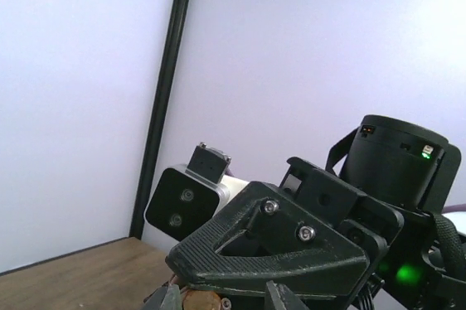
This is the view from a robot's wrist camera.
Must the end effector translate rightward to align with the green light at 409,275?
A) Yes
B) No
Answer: A
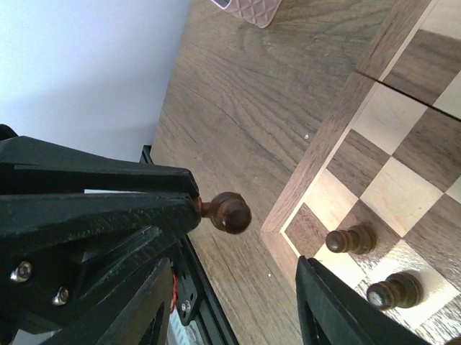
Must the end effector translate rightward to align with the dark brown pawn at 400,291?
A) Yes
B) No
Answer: A
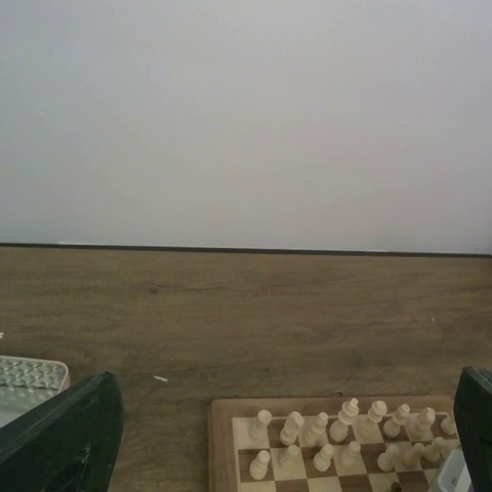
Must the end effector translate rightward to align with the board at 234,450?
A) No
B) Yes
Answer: A
